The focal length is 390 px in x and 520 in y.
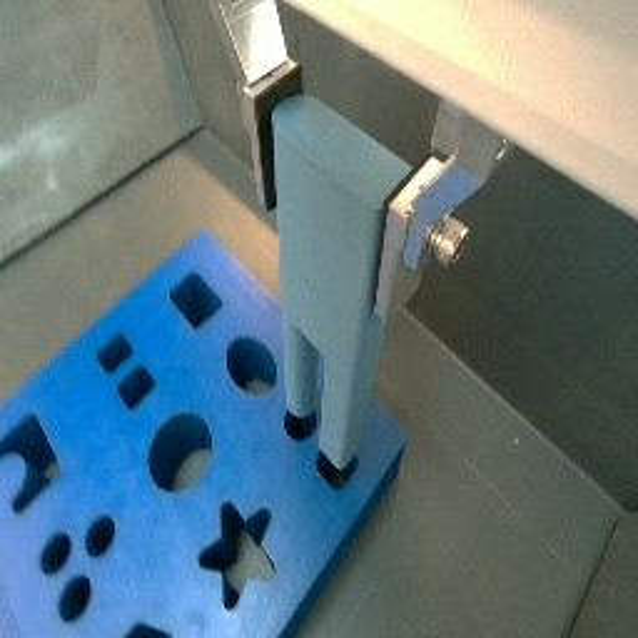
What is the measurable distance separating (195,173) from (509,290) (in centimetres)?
36.4

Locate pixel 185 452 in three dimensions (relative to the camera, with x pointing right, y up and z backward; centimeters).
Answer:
(-9.8, -7.8, -30.1)

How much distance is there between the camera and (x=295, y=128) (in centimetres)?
12.4

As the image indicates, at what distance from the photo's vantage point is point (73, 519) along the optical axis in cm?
24.3

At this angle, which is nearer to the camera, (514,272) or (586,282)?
(586,282)

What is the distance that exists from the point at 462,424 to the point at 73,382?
0.30 metres

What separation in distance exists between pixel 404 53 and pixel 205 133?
1.569 ft

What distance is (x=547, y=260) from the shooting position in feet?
0.84

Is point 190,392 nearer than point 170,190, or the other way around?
point 190,392

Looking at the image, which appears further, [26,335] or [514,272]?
[26,335]

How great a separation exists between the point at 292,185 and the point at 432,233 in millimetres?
49

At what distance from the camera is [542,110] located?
0.07 meters

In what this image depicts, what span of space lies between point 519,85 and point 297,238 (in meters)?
0.08

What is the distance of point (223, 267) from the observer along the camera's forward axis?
33.7 centimetres

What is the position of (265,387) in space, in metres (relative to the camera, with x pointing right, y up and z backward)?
(-0.039, -0.044, -0.329)

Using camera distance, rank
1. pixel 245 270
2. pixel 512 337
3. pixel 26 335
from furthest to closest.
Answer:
pixel 26 335 > pixel 245 270 > pixel 512 337

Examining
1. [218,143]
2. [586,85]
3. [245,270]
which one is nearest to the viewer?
[586,85]

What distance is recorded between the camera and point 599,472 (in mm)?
282

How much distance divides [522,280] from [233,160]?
1.141 feet

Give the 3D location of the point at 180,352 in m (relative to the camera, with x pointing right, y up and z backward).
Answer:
(-0.101, -0.020, -0.299)

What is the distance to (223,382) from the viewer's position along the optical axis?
0.936 ft

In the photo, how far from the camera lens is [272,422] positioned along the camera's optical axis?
0.881ft

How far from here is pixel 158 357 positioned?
0.30 meters
